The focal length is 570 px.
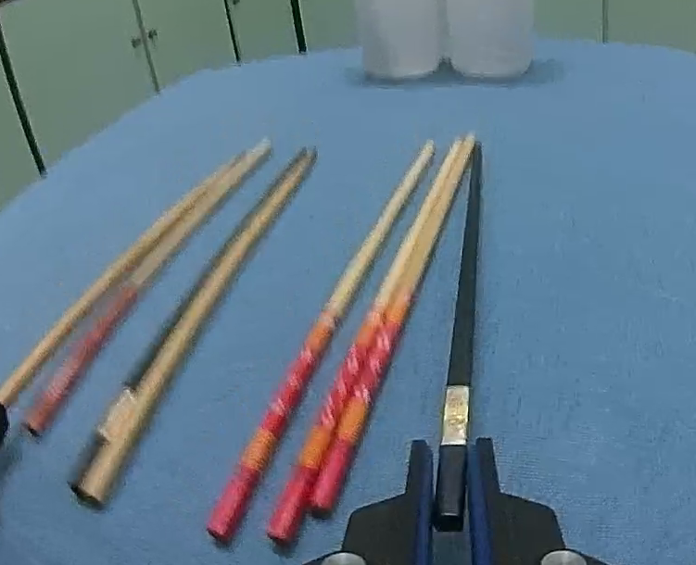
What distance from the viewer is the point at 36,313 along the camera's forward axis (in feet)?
0.83

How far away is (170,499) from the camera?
5.88 inches

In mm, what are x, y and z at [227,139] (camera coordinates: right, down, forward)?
(-88, -101, 392)

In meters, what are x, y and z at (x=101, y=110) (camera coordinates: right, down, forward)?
(-0.769, -0.521, 1.573)

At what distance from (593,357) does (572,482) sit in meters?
0.05

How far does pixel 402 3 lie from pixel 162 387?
1.166 feet

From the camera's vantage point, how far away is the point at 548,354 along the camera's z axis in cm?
16.7

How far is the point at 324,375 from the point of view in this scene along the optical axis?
17.8 centimetres

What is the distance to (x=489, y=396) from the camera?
15.8cm

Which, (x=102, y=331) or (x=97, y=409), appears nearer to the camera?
(x=97, y=409)

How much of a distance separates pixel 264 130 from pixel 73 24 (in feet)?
4.67

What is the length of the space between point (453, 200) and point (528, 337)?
0.10 m

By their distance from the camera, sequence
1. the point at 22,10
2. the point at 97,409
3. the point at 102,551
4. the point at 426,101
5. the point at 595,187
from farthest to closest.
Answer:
the point at 22,10 > the point at 426,101 > the point at 595,187 > the point at 97,409 > the point at 102,551

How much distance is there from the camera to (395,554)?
8.1cm

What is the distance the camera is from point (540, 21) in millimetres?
1853

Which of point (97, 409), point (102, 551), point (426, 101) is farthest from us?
point (426, 101)

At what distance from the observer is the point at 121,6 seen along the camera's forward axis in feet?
5.03

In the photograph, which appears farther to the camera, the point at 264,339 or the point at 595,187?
the point at 595,187

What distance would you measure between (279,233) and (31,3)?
153.2 centimetres

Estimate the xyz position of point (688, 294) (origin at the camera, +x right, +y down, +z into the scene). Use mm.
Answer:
(119, 3, 176)

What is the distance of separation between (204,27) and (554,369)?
2.04 meters

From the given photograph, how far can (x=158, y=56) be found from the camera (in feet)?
5.61

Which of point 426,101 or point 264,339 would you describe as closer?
point 264,339
